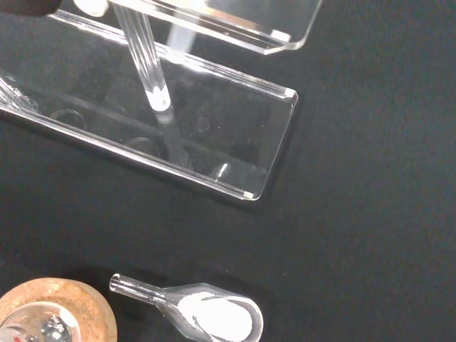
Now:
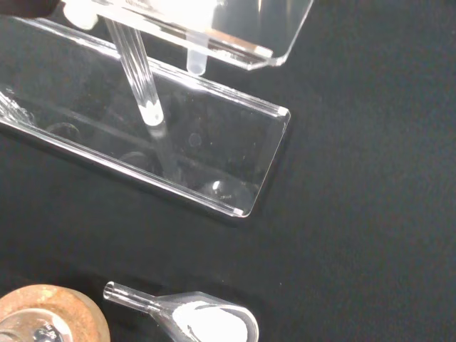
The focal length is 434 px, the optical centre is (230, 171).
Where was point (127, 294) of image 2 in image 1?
[132, 286]
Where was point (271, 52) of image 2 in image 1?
[288, 36]
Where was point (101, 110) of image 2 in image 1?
[105, 97]
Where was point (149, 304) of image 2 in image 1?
[154, 296]
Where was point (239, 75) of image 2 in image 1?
[247, 57]
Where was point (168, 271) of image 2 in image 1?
[176, 262]
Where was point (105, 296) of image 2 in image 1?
[111, 288]
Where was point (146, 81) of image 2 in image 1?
[153, 66]
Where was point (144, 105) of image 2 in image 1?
[151, 90]
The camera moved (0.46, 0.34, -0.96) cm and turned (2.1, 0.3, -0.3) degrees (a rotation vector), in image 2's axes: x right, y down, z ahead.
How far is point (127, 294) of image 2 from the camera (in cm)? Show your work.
In image 1: (132, 286)
Lens distortion: small
Corrected for the turn = (132, 286) rotated by (-2.1, -0.3, 0.3) degrees = (128, 303)
Disparity in y = 303 − 294 = 9 px, too small to triangulate
Estimated depth ≈ 31.0 cm
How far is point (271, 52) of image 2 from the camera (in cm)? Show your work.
In image 1: (288, 36)
Lens distortion: small
Corrected for the turn = (288, 36) rotated by (-2.1, -0.3, 0.3) degrees = (286, 54)
Disparity in x = 286 − 271 = 15 px
Pixels from centre = 286 − 230 = 56 px
Depth = (focal length × move right − pixels from centre × move ahead) ÷ disparity = (434 × 0.46 − 56 × (-0.96)) ÷ 15 = (199.64 − (-53.76)) ÷ 15 = 253.4 ÷ 15 = 16.9 cm
